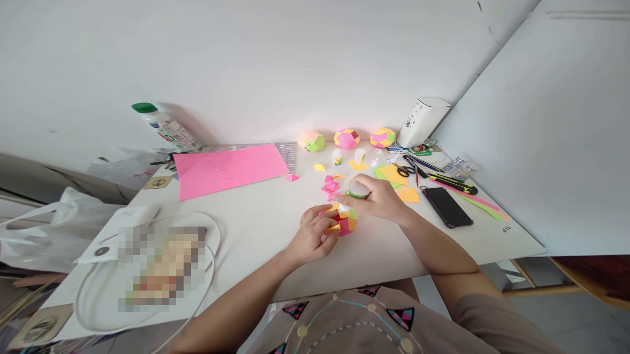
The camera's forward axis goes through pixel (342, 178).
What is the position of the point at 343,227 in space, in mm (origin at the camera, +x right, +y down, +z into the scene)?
(2, 128, 310)

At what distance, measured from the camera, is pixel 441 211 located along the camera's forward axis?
0.424 m

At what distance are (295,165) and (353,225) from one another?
33.6 cm

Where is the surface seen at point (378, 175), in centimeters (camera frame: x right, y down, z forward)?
(11.8, -1.7, 51.7)

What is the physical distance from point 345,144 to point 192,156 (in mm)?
503

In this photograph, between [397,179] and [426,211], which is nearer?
[426,211]

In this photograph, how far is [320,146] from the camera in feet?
1.802

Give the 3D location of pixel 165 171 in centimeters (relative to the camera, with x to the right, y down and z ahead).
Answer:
(-54.4, -2.9, 48.4)

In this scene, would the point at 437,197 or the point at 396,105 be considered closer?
the point at 437,197

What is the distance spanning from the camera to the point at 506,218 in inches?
17.16

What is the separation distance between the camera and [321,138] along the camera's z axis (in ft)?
1.752

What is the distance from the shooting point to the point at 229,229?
1.243ft

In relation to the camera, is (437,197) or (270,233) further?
(437,197)

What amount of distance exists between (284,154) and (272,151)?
0.151 feet

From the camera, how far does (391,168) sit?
0.542 metres

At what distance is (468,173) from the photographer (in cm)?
51.5

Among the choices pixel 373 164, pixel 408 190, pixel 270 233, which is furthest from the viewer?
pixel 373 164

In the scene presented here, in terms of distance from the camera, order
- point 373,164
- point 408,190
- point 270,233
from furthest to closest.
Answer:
point 373,164, point 408,190, point 270,233

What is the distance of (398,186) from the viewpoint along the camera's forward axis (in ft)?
1.615

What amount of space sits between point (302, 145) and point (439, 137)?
0.549m

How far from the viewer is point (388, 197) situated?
231mm

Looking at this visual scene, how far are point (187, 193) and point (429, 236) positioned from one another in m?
0.606

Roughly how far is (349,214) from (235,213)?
30.5 centimetres
